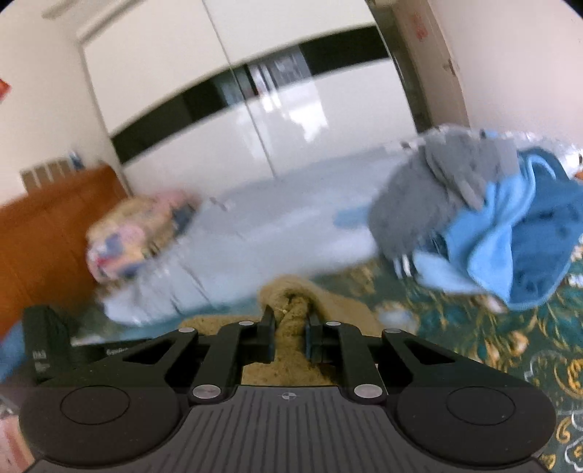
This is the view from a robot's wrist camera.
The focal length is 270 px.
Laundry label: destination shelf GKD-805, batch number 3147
Operator: For this image, determine the depth of the spot at 131,317. Use cm. Use a full sentence.
Robot: The range from the camera to the spot at 131,317 is 63.2cm.
Operator: Tell me: the spot at 108,270 or the spot at 246,238, which is nearer the camera? Use a full sentence.
Robot: Looking at the spot at 108,270 and the spot at 246,238, what sits nearer the lens is the spot at 246,238.
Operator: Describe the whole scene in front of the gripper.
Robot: A black two-fingered gripper holds a bunched piece of tan cloth over what looks like a bed with rumpled, patterned covers. Grey and blue fabrics are heaped on the right, and a colourful bundle lies on the left. Behind them is a white panelled surface with a dark glossy band across it.
Operator: If I'm looking through this camera, how far away is the spot at 182,193? Use cm. Use a full sentence.
Robot: Seen from the camera, the spot at 182,193 lies at a depth of 152.0cm.
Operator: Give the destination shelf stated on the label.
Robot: The destination shelf is GKD-805.
Operator: Please determine whether the spot at 188,50 is closer to the camera than the point at 135,233. (Y/N)
Robot: N
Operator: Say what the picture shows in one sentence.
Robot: A black gripper is grasping a tan cloth above a bed-like surface strewn with patterned, blue and grey fabrics.
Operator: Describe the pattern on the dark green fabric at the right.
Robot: It has a repeating pattern of small light and yellowish motifs on a dark green background.
